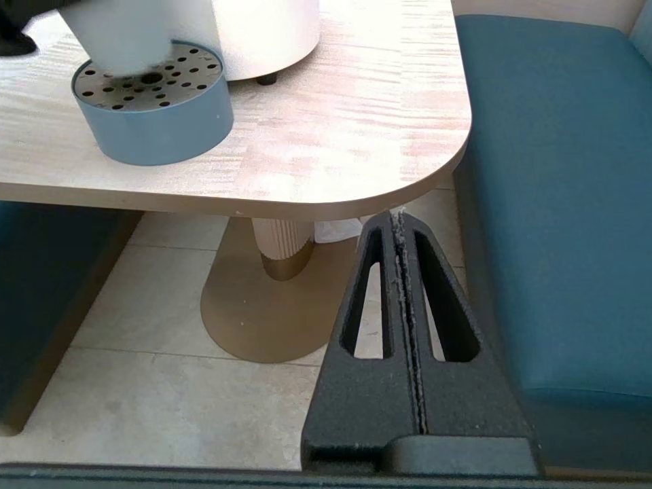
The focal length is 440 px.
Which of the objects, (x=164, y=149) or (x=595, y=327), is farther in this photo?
(x=595, y=327)

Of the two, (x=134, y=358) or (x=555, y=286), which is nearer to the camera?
(x=555, y=286)

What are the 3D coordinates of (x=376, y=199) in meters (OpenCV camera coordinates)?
(0.040, -0.035, 0.341)

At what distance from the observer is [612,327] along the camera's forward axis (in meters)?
0.593

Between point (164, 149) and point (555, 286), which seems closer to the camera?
point (164, 149)

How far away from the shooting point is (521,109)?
96.0 centimetres

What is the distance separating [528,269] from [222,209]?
51.8 cm

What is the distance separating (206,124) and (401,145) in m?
0.166

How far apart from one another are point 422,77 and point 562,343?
1.340 ft

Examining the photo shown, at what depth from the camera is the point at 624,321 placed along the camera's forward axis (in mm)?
598

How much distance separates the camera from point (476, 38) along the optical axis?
3.924 ft

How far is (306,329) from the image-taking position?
3.611ft

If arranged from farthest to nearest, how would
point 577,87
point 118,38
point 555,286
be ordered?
point 577,87
point 555,286
point 118,38

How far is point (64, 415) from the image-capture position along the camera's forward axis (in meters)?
0.983

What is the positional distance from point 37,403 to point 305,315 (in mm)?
621

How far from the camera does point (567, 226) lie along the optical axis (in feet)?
2.367

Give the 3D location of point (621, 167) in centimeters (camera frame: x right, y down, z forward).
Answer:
(58.1, -15.2, 82.0)

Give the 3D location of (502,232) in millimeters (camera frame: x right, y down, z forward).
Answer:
(306, -21, 743)

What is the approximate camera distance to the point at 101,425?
96.6cm

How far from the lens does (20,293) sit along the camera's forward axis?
2.908 feet

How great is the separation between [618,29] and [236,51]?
1.341m

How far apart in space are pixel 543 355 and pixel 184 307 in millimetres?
876

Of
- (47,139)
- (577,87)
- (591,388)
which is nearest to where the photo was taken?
(47,139)
